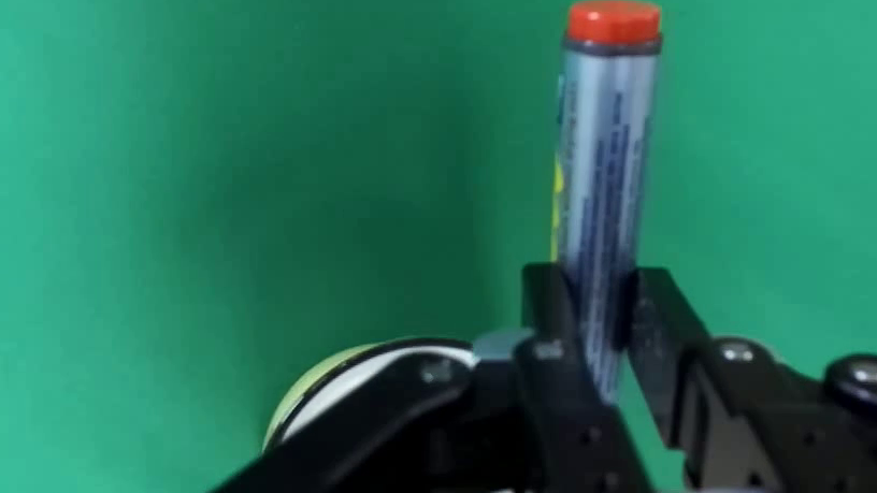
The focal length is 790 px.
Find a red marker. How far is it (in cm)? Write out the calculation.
Pixel: (612, 130)
Endpoints: (555, 193), (639, 203)
Span in pixels = sqrt((639 - 555)**2 + (203 - 193)**2) = 85 px
Actual span ~ 1.7 cm
Depth = focal length * actual span / span in pixels = 790 * 1.7 / 85 = 15.8 cm
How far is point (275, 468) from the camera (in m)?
0.10
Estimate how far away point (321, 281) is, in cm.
29.9
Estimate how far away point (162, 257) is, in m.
0.28
